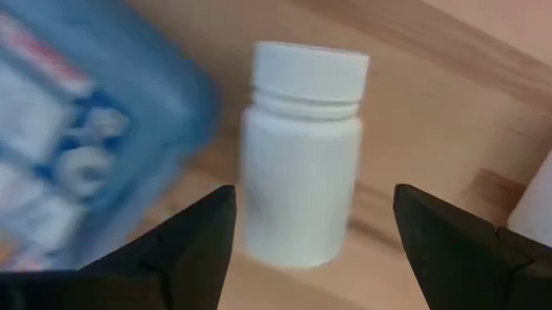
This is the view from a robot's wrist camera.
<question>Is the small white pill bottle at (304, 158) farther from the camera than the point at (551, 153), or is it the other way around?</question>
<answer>Looking at the small white pill bottle at (304, 158) and the point at (551, 153), the one further back is the point at (551, 153).</answer>
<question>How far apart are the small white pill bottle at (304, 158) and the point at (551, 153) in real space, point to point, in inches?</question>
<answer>A straight line from the small white pill bottle at (304, 158) to the point at (551, 153) would be 4.1 in long.</answer>
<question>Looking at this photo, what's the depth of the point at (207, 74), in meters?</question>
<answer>Relative to the camera, the point at (207, 74) sits at a depth of 0.132 m.</answer>
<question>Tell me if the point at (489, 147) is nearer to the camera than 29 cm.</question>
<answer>Yes.</answer>
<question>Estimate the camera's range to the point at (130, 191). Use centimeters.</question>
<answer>The camera sees the point at (130, 191) at a depth of 11.5 cm.</answer>
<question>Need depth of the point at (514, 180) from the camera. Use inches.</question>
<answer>The point at (514, 180) is at a depth of 5.3 in.</answer>
